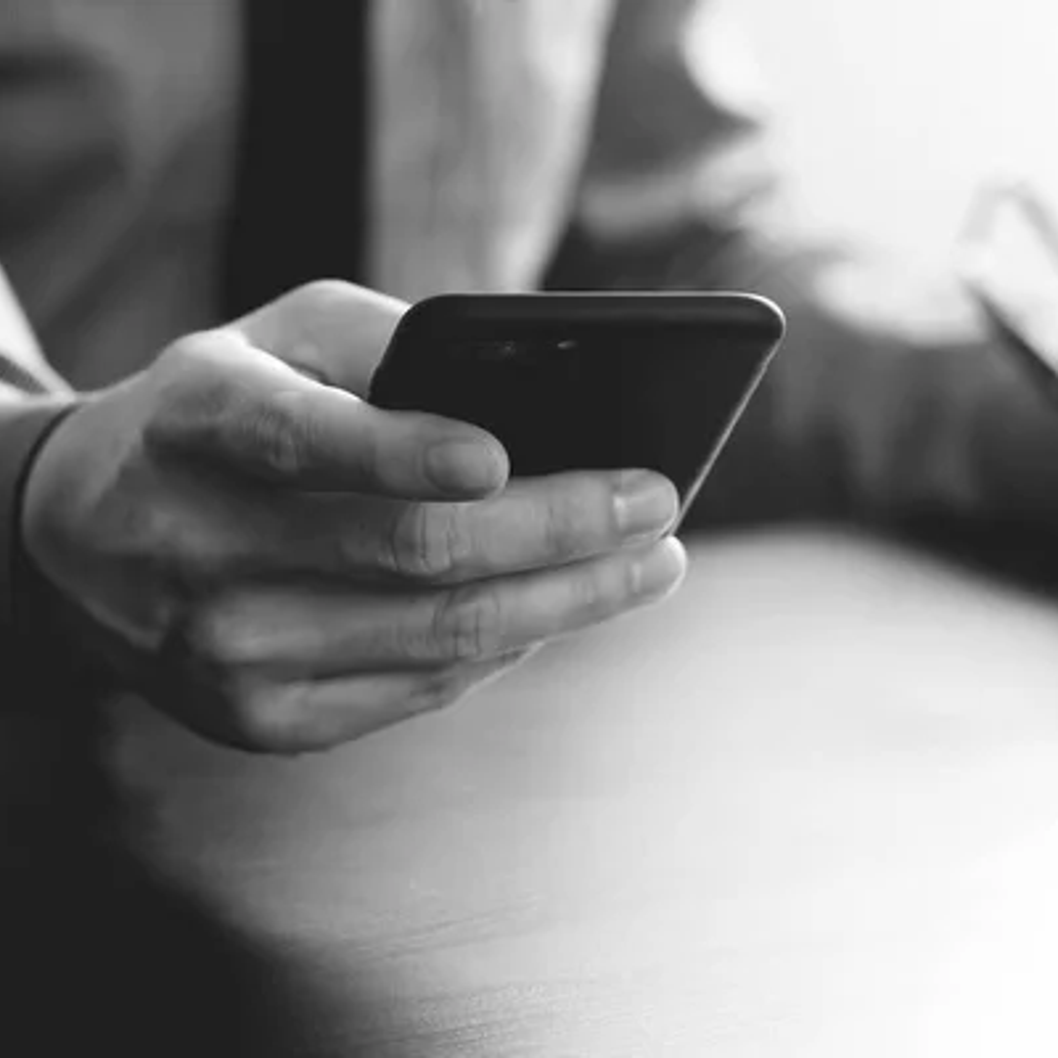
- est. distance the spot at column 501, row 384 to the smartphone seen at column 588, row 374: 0.018m
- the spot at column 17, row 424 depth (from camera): 0.590m
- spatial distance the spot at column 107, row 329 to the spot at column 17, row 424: 0.276m
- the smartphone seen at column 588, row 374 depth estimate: 0.496m
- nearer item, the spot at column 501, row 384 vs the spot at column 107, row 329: The spot at column 501, row 384
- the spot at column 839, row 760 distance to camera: 0.594m
